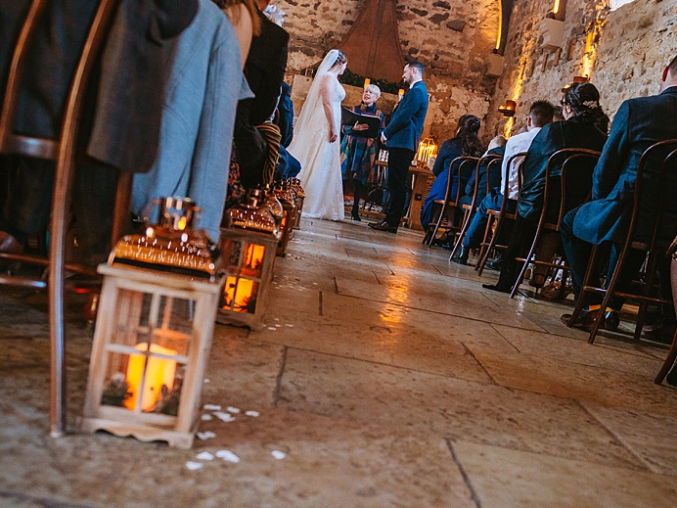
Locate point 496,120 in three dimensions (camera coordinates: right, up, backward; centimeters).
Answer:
(272, 229, -1230)

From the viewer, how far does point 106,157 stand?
4.02ft

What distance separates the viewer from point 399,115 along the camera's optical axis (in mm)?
7421

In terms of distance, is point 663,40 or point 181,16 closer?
point 181,16

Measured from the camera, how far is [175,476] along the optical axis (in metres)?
1.05

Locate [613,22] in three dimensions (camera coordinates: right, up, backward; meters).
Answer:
(3.11, 2.62, -8.04)

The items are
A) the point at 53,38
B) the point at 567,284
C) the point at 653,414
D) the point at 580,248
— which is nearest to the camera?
the point at 53,38

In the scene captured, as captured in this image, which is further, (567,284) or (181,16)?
(567,284)

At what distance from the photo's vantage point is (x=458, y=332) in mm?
2763

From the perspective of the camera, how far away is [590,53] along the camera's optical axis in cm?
874

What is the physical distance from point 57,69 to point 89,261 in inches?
34.9

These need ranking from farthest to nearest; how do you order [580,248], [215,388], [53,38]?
[580,248] → [215,388] → [53,38]

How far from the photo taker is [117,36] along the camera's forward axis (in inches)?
47.1

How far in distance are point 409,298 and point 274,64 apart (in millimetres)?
1260

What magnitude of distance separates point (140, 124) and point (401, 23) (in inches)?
467

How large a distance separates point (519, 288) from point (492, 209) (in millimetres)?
625

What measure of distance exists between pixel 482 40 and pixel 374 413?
39.7 ft

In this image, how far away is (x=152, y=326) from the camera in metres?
1.15

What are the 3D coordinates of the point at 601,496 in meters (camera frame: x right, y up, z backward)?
(0.47, -0.44, -1.28)

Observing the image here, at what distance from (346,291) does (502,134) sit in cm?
914

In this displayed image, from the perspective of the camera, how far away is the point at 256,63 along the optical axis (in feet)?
9.06

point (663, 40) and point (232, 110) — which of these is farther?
point (663, 40)

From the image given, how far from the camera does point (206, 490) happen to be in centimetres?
102
